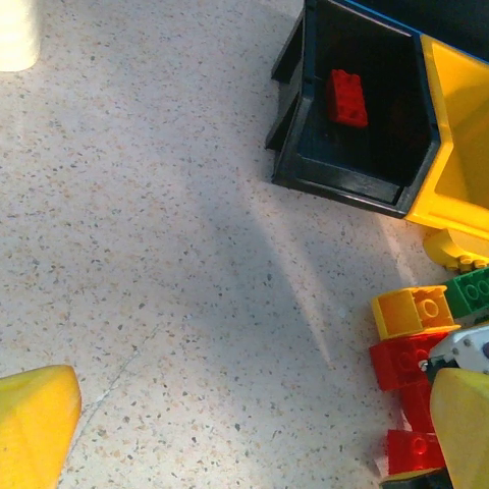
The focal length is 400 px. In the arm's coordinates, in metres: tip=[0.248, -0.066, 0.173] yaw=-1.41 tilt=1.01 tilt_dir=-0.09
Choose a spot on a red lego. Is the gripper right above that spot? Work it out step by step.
Red lego: pixel (346, 109)
Going straight down, the gripper lands at: (151, 426)
Error right in the image ~ 0.144 m
Error up in the image ~ 0.278 m
Image right, in the arm's axes = (cos(yaw), sin(yaw)) = (cos(-1.41), sin(-1.41)) = (0.160, -0.987)
Image up, in the arm's axes = (-sin(yaw), cos(yaw)) = (0.987, 0.160)
Move = error right * image right + error up * image up = 0.144 * (0.160, -0.987) + 0.278 * (0.987, 0.160) = (0.297, -0.098) m
New position = tip + move = (0.248, -0.066) + (0.297, -0.098) = (0.545, -0.164) m
Length of the move = sqrt(0.297**2 + (-0.098)**2) = 0.313 m
Lined up (within 0.02 m)? 0.313 >= 0.02, so no
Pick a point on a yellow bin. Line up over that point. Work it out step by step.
Yellow bin: pixel (487, 187)
Going straight down, the gripper lands at: (151, 426)
Error right in the image ~ 0.301 m
Error up in the image ~ 0.226 m
Image right, in the arm's axes = (cos(yaw), sin(yaw)) = (cos(-1.41), sin(-1.41)) = (0.160, -0.987)
Image up, in the arm's axes = (-sin(yaw), cos(yaw)) = (0.987, 0.160)
Move = error right * image right + error up * image up = 0.301 * (0.160, -0.987) + 0.226 * (0.987, 0.160) = (0.271, -0.261) m
New position = tip + move = (0.248, -0.066) + (0.271, -0.261) = (0.519, -0.327) m
Length of the move = sqrt(0.271**2 + (-0.261)**2) = 0.376 m
Lined up before the move (within 0.02 m)? 0.376 >= 0.02, so no
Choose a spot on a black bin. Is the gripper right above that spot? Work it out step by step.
Black bin: pixel (320, 162)
Going straight down, the gripper lands at: (151, 426)
Error right in the image ~ 0.097 m
Error up in the image ~ 0.184 m
Image right, in the arm's axes = (cos(yaw), sin(yaw)) = (cos(-1.41), sin(-1.41)) = (0.160, -0.987)
Image up, in the arm's axes = (-sin(yaw), cos(yaw)) = (0.987, 0.160)
Move = error right * image right + error up * image up = 0.097 * (0.160, -0.987) + 0.184 * (0.987, 0.160) = (0.197, -0.066) m
New position = tip + move = (0.248, -0.066) + (0.197, -0.066) = (0.445, -0.132) m
Length of the move = sqrt(0.197**2 + (-0.066)**2) = 0.208 m
Lined up (within 0.02 m)? 0.208 >= 0.02, so no
